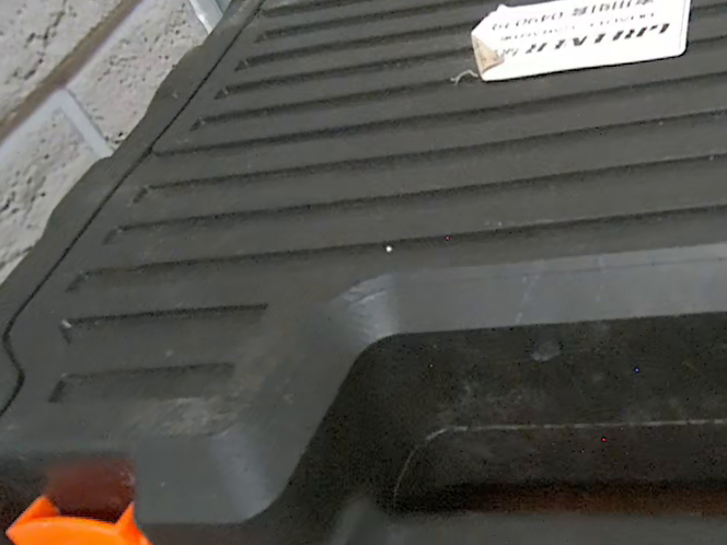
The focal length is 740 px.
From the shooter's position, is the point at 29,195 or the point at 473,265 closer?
the point at 473,265

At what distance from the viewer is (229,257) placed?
0.669ft

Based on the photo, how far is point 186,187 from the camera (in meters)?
0.243

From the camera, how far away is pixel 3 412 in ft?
0.646

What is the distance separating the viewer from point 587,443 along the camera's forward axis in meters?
0.162

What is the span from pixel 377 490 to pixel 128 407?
0.182 feet

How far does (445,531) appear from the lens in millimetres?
152

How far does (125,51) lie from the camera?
1.407 feet

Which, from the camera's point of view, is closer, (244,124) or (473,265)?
(473,265)

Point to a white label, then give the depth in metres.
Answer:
[586,27], 0.209 metres

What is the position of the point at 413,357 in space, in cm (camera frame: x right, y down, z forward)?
(1.2, 1.8, 16.6)

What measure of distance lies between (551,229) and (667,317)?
35mm

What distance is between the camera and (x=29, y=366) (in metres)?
0.207

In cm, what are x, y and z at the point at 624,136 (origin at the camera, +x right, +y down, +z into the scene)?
(6.2, -3.1, 16.9)

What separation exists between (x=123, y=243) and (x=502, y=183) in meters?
0.110

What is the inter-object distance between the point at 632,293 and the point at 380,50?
0.142m

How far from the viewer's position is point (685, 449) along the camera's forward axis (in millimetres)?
151

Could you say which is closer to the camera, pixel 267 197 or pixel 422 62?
pixel 267 197
